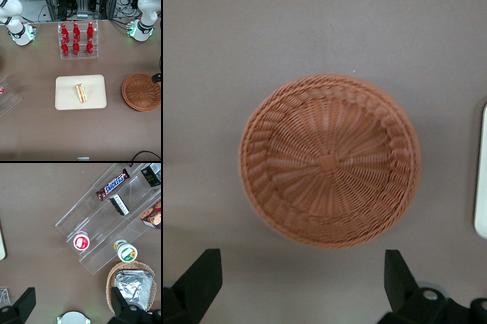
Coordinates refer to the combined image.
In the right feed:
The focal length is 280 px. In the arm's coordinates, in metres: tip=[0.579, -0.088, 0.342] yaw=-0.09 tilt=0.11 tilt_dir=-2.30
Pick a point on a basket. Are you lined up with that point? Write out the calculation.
Basket: at (329, 162)
Where the gripper would land: (329, 147)
Gap right in the picture ≈ -0.001 m
Gap up in the picture ≈ -0.026 m
Picture right, in the arm's axes = (cos(yaw), sin(yaw)) = (cos(-0.09), sin(-0.09)) = (0.996, -0.090)
Picture up, in the arm's axes = (-sin(yaw), cos(yaw)) = (0.090, 0.996)
Move = gap right * picture right + gap up * picture up = -0.001 * (0.996, -0.090) + (-0.026) * (0.090, 0.996) = (-0.003, -0.026) m
Target = tip + move = (0.579, -0.088) + (-0.003, -0.026) = (0.576, -0.114) m
Length of the move = sqrt((-0.003)^2 + (-0.026)^2) = 0.026 m
Lined up (within 0.02 m)? 0.026 >= 0.02, so no
